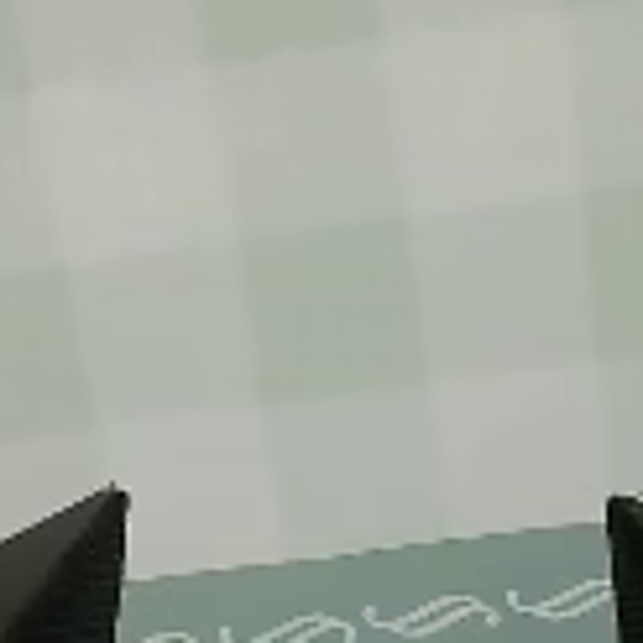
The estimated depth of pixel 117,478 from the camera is 11.6 in.
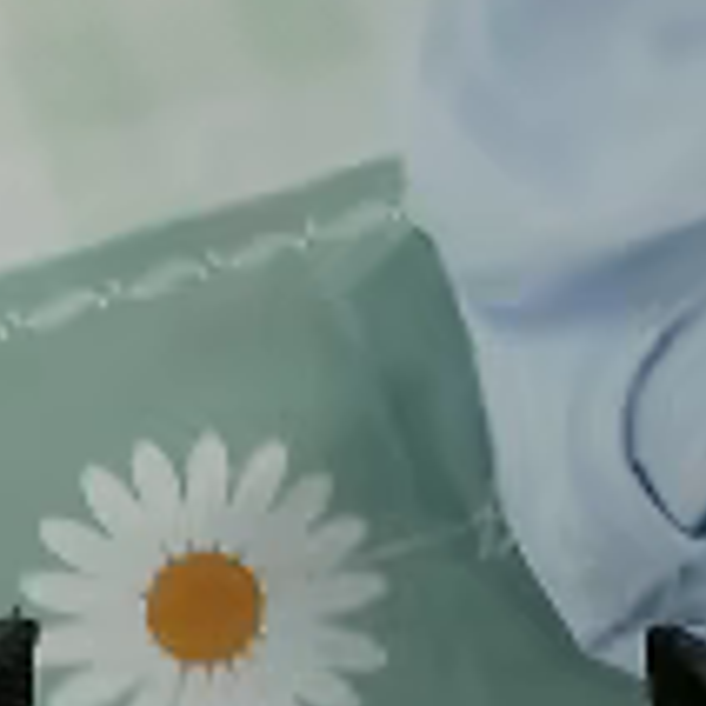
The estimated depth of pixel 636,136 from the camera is 22.3 in.
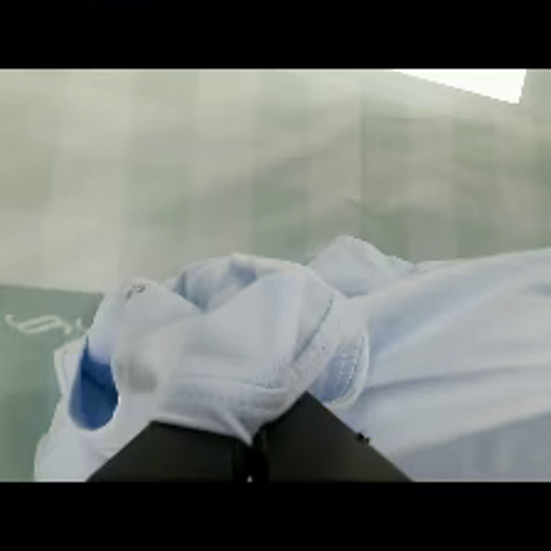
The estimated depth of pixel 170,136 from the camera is 13.9 in.
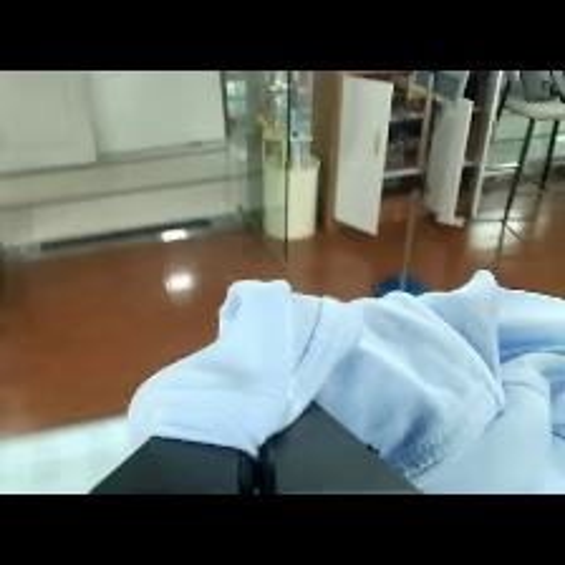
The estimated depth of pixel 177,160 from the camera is 107.0 in.
